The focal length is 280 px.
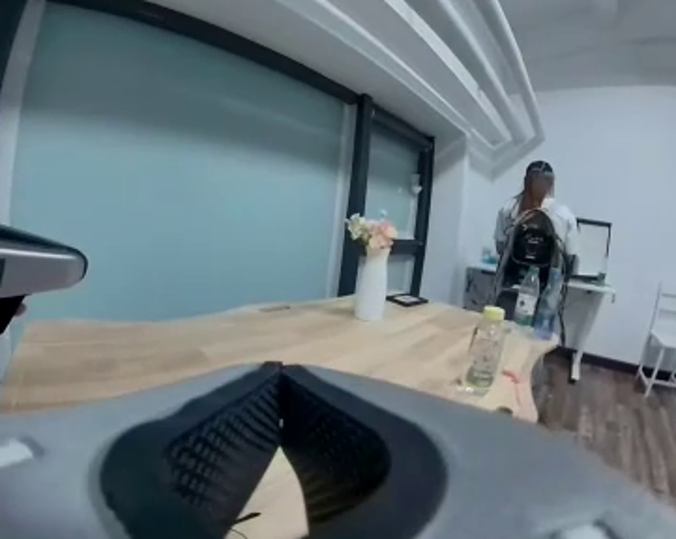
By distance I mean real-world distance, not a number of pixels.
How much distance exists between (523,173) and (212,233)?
2.911 m

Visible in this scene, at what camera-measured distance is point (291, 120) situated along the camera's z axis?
1.252m

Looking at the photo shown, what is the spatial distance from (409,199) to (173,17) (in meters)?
1.926

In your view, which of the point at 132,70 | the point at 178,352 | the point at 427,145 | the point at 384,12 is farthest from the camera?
the point at 427,145

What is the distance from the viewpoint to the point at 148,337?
0.566m

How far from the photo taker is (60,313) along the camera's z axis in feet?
2.375

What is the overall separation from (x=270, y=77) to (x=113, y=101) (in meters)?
0.719

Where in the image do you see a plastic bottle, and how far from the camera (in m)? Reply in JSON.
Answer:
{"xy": [482, 347], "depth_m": 0.550}

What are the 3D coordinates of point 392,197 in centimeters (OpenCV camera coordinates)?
(39.7, -50.6, 201.0)

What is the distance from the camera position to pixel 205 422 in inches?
2.56

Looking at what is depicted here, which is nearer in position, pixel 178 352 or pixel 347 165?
pixel 178 352

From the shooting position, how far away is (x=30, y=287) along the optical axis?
4.53 inches

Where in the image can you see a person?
(538,184)

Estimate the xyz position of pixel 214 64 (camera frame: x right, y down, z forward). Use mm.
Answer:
(-484, -848, 911)

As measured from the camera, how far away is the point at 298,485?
307 millimetres

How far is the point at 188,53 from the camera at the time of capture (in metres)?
0.821

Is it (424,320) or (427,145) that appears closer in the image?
(424,320)

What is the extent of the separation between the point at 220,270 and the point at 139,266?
1.131 ft

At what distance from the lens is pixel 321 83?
49.80 inches
